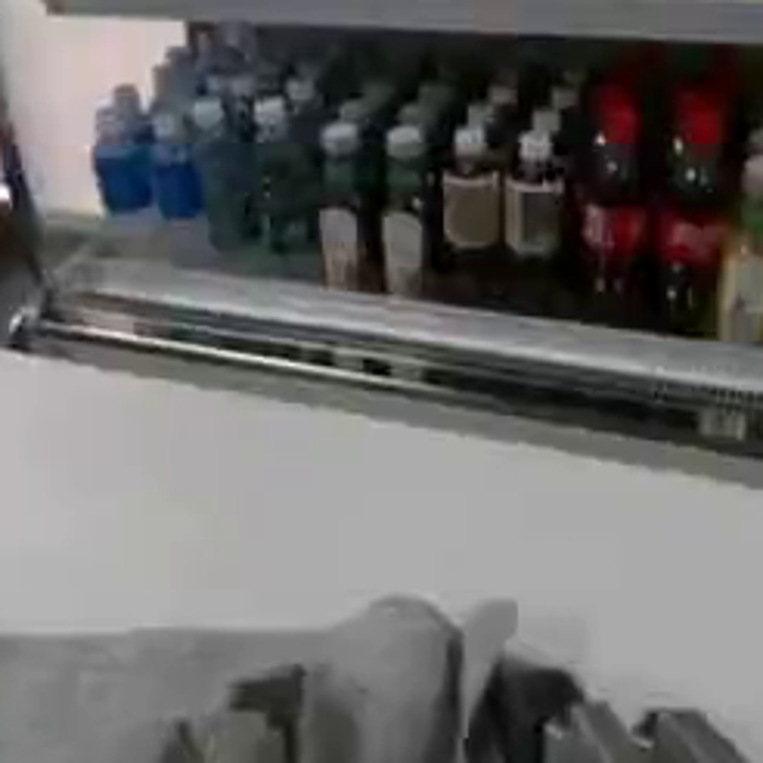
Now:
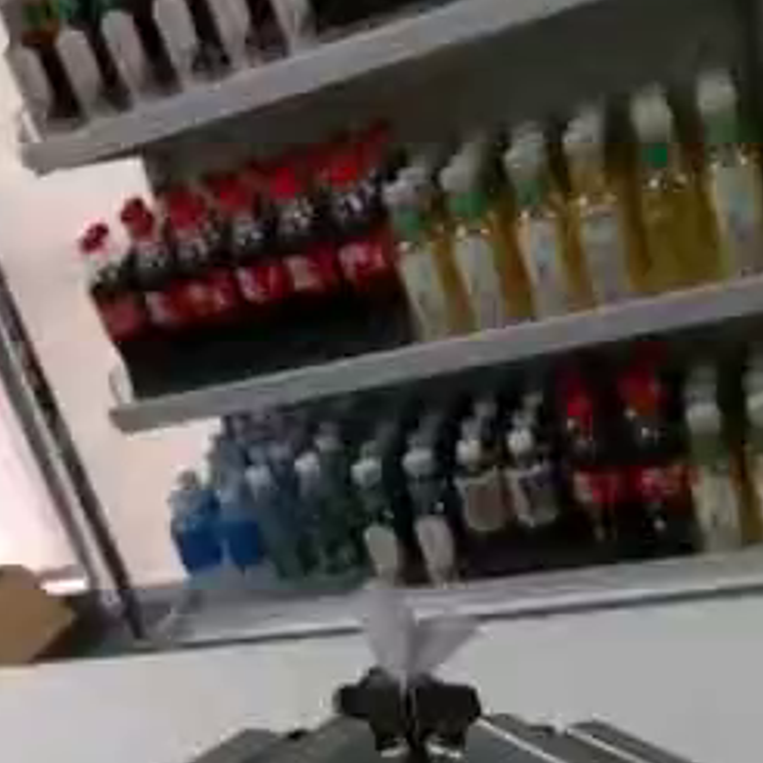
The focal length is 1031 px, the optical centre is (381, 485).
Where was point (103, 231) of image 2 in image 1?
out of view
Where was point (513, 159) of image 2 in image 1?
out of view
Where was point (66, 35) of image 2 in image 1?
out of view
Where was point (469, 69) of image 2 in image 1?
out of view
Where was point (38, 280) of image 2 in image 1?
out of view
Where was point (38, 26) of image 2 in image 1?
out of view
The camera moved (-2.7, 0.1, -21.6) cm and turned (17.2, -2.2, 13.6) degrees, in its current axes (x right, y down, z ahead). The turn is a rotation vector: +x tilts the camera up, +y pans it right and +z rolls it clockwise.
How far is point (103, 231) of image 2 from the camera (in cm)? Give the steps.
Match in image 1: out of view, so can't triangulate
Depth ≈ 138.3 cm
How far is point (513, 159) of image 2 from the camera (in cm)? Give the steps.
Match in image 1: out of view, so can't triangulate
Depth ≈ 115.9 cm
